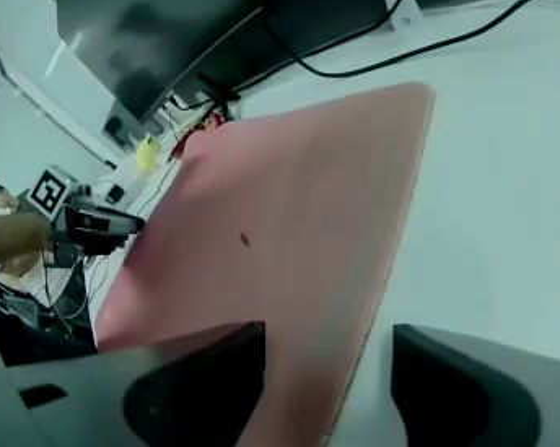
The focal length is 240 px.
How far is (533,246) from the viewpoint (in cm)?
7.1

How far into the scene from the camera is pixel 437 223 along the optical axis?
0.109 metres

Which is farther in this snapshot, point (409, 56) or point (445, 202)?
point (409, 56)

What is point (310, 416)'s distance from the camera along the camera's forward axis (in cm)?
10.8

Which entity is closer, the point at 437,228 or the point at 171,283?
the point at 437,228

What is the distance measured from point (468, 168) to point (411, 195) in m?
0.036

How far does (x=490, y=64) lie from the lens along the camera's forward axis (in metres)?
0.119

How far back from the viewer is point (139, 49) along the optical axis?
0.336 metres

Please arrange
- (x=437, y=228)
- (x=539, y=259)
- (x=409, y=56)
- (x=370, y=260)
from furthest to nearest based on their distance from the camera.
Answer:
(x=409, y=56) > (x=370, y=260) > (x=437, y=228) > (x=539, y=259)

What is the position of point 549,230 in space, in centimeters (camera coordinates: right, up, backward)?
(11.4, -0.5, -6.8)

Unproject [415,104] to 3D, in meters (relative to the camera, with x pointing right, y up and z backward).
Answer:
(0.100, 0.090, -0.154)

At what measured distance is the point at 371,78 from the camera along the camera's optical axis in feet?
0.687

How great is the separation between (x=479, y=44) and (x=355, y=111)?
0.125 meters

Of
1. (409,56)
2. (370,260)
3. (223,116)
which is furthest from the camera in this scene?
(223,116)

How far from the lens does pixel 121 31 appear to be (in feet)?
1.020

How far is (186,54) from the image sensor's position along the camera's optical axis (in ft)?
1.010

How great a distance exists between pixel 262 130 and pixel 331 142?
0.110 metres

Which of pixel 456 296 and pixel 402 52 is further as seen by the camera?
pixel 402 52

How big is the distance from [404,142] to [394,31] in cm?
20.1

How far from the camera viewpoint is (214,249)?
19.5cm

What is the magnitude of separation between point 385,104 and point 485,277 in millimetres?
155

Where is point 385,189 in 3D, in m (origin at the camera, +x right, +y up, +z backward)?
(0.065, 0.021, -0.143)

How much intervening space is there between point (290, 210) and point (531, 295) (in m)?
0.155
